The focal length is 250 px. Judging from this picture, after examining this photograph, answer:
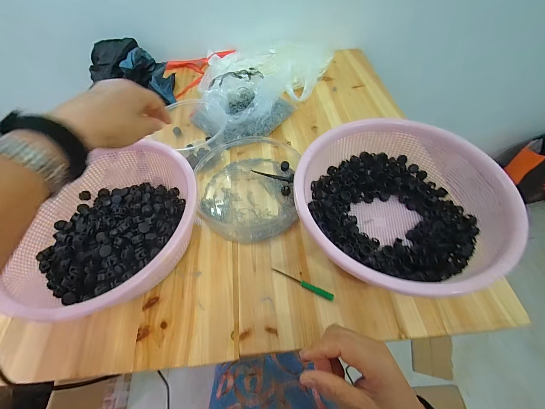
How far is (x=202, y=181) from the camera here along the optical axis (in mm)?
505

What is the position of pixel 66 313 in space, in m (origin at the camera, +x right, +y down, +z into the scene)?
(-0.221, 0.116, 0.273)

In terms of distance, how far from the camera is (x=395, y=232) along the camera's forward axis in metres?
0.407

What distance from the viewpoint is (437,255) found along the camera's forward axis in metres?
0.345

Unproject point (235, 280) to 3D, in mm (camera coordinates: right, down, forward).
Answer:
(-56, 115, 388)

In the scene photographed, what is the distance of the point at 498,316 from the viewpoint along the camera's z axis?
1.109ft

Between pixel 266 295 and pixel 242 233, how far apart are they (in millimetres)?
110

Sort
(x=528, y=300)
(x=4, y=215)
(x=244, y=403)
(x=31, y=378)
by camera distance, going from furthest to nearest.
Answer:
1. (x=528, y=300)
2. (x=244, y=403)
3. (x=31, y=378)
4. (x=4, y=215)

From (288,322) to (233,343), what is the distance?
0.258 feet

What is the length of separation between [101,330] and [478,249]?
1.743ft

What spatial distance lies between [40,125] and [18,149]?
0.139 ft

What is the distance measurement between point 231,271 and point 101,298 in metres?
0.170

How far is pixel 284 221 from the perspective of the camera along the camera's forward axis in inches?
16.85

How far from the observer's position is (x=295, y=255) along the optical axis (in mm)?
404

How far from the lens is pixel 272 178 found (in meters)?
0.489

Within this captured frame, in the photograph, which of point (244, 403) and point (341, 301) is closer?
point (341, 301)

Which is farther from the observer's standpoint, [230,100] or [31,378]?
[230,100]

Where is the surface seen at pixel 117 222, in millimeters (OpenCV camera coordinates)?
(-241, 28, 396)

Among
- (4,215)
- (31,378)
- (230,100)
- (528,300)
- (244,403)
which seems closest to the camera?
(4,215)

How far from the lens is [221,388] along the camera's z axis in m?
0.544

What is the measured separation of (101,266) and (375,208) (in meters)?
0.437

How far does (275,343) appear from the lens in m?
0.335

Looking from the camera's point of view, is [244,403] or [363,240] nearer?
[363,240]
